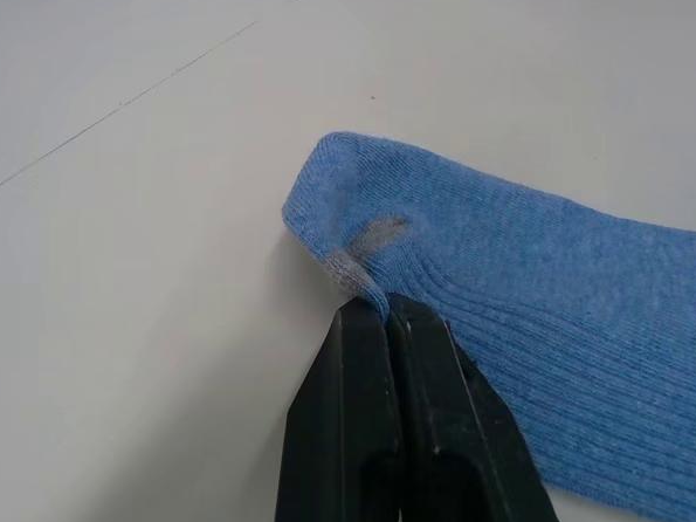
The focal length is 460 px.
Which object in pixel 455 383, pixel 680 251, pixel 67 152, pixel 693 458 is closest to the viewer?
pixel 455 383

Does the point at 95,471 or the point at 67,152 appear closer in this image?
the point at 95,471

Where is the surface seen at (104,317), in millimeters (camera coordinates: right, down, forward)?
(-61, 14, 114)

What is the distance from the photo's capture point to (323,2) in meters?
0.217

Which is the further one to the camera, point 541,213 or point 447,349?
point 541,213

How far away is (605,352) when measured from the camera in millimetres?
99

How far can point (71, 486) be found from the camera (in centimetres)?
9.2

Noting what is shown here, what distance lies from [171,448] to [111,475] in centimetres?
1.3

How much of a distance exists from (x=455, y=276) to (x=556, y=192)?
4.5 cm

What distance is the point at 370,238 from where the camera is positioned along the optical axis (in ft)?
0.359

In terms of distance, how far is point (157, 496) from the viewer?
3.57 inches

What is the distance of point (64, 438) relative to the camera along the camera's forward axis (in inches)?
3.82

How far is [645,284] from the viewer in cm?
10.8

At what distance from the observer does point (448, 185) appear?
11.9 cm

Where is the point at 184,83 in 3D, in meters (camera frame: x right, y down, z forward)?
(-0.065, -0.070, 0.180)

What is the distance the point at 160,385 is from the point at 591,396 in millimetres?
93

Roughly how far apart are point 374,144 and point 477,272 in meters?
0.040

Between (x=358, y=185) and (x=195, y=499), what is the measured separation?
0.252 feet

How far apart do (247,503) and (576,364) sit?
0.073m

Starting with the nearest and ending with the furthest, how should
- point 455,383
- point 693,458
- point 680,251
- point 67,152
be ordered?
point 455,383
point 693,458
point 680,251
point 67,152

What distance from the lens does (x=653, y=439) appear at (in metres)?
0.090

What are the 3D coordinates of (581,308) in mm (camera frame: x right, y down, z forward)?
(52, 11, 104)
